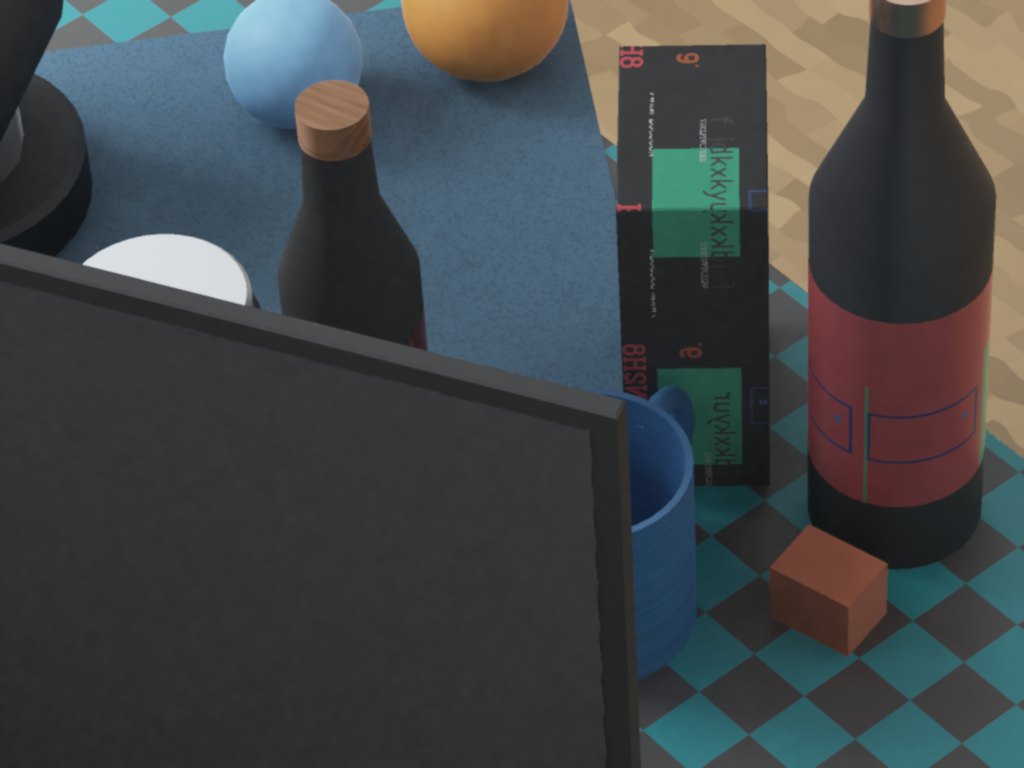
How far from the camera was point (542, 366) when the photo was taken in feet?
6.404

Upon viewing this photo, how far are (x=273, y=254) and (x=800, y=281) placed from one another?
0.894m

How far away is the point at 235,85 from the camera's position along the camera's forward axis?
2041mm

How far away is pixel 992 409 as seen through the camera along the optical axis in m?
2.763

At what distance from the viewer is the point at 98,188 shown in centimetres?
204.8

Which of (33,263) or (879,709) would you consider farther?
(879,709)

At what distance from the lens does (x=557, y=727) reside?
55.32 inches

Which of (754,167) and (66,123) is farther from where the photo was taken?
(66,123)

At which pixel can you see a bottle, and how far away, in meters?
(900,307), 1.743 meters

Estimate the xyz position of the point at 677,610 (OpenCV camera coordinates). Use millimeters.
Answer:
(70, 95, 1811)

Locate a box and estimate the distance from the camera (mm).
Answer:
(697, 245), 1789 mm

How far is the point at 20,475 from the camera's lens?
142.0 centimetres

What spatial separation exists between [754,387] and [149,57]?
1.370 ft

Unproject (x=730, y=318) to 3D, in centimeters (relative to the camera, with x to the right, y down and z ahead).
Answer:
(9.2, -2.8, 182.0)

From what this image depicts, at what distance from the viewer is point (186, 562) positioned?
4.655 ft

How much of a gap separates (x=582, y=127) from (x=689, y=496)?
33.2 centimetres

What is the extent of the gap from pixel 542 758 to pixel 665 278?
42.2cm

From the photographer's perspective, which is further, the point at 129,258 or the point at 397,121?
the point at 397,121

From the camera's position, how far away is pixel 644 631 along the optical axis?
180.2cm
